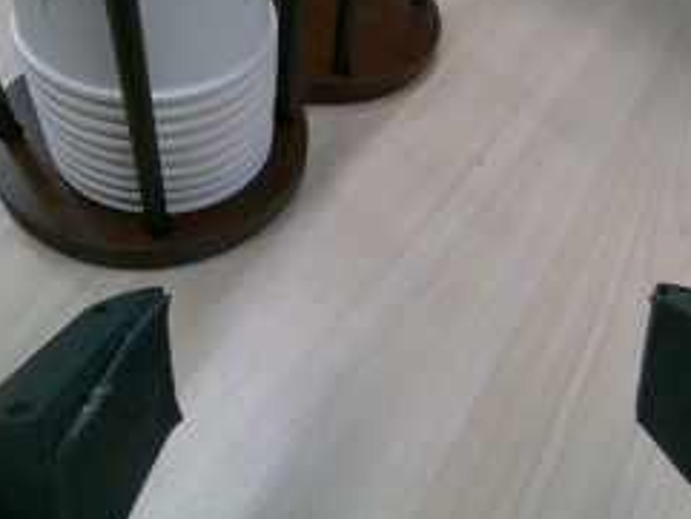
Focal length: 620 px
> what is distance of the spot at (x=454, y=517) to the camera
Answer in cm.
16.0 cm
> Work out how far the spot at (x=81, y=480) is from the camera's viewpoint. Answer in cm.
6.8 cm
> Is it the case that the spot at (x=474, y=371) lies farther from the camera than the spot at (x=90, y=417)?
Yes
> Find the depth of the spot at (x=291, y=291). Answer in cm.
19.6 cm
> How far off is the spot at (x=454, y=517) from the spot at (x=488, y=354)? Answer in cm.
5.2 cm
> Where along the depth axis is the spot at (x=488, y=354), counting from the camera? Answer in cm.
19.1 cm
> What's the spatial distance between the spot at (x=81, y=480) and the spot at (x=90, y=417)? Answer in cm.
0.7 cm
